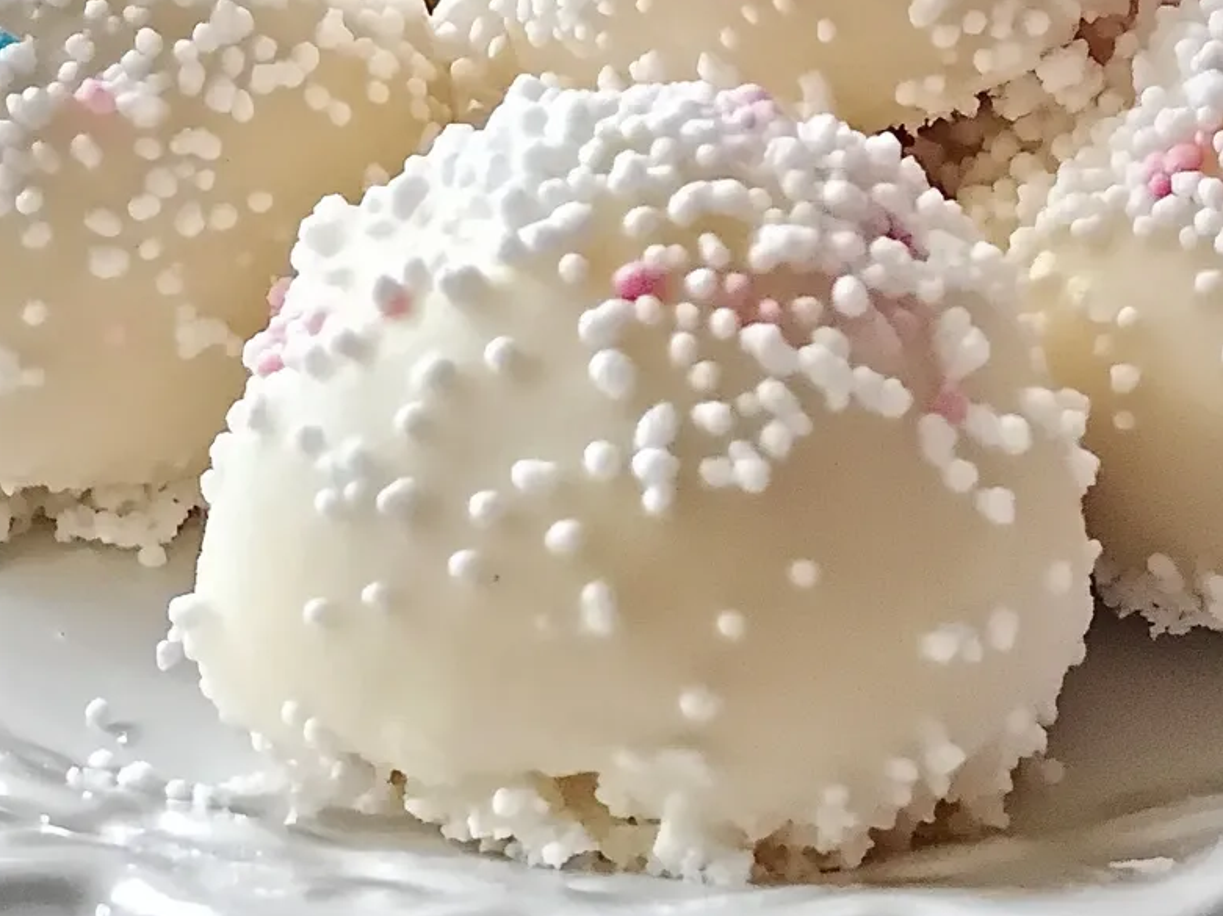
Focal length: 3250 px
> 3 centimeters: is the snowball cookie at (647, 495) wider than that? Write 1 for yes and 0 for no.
1
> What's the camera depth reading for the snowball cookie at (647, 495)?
14.7 centimeters.
